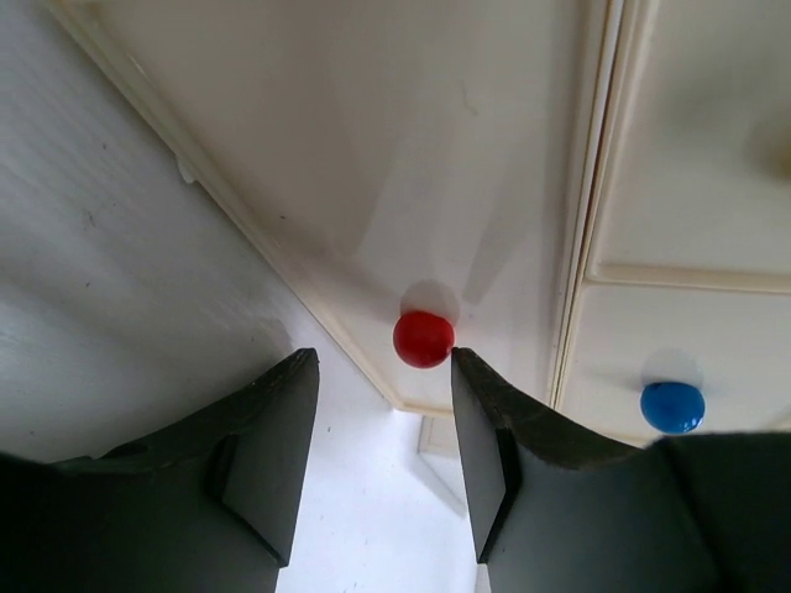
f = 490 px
Which way would a fan aimed from the red knob near (424,336) at the blue knob near (674,407) push the air, left or right as seen by the camera?

Right.

To crop away whatever lies beyond the blue knob near (674,407), on the side opposite the red knob near (424,336), which edge of the image would you trim, left or right?

Right.

